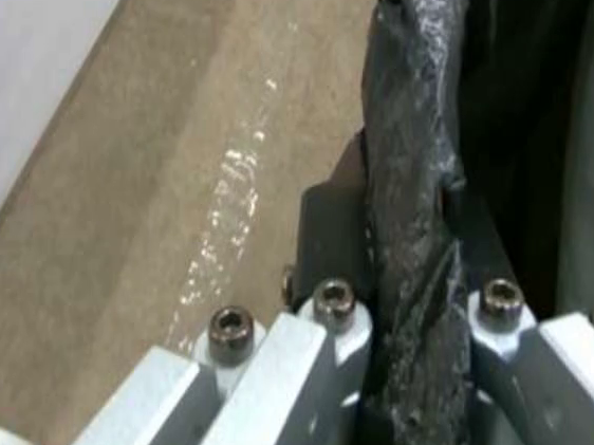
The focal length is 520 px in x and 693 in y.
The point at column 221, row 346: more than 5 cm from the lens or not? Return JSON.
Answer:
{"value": true}
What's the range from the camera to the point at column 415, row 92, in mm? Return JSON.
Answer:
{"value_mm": 104}
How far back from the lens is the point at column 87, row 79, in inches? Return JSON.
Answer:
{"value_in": 26.3}
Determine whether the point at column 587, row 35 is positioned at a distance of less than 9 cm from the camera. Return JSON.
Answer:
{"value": false}
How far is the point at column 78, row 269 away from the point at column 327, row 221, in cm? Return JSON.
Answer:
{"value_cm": 50.9}
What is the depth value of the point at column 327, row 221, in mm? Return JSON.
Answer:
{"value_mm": 115}
